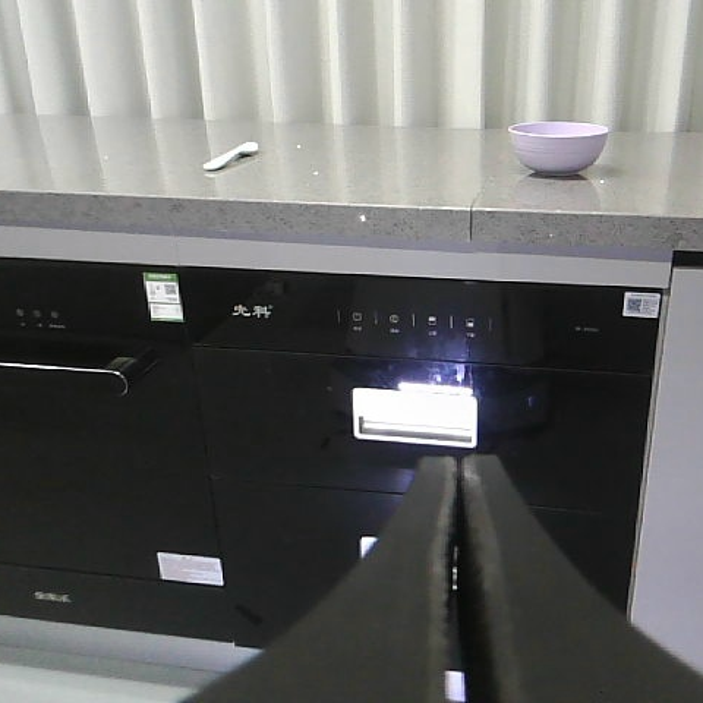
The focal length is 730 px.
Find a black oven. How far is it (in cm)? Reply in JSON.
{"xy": [336, 380], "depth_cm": 94.3}
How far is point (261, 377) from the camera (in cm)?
95.7
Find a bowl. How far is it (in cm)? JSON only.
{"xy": [547, 147], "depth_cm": 92.8}
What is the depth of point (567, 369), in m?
0.890
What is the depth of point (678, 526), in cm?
95.4
